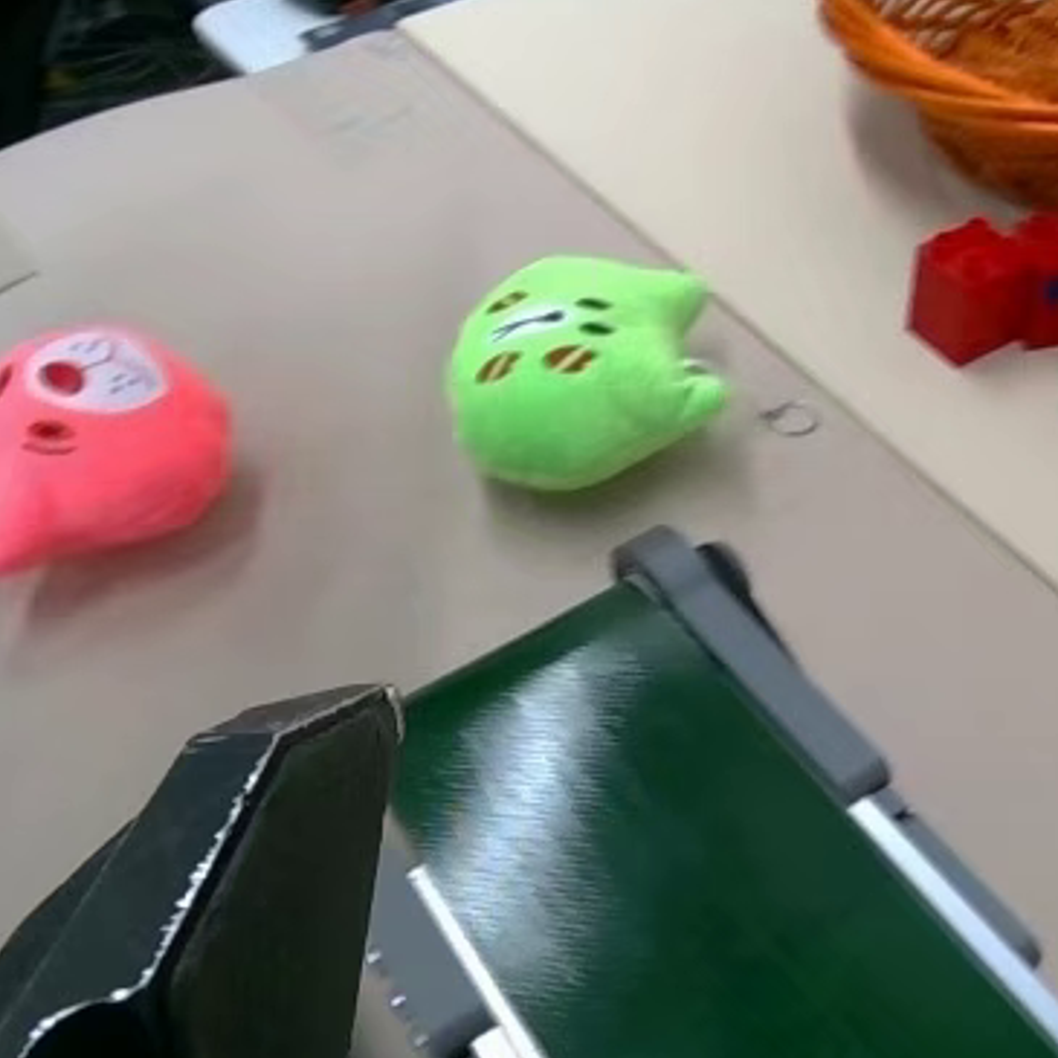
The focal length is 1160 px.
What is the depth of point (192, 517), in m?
0.37
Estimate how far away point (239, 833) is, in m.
0.07
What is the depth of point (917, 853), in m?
0.23
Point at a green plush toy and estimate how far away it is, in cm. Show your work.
Pixel: (572, 381)
Endpoints: (450, 396), (683, 349)
Size in pixels = sqrt((683 - 450)^2 + (396 - 349)^2) = 238 px
Actual size: about 7.9 cm
Depth = focal length * actual size / size in pixels = 1160 * 7.9 / 238 = 38.5 cm
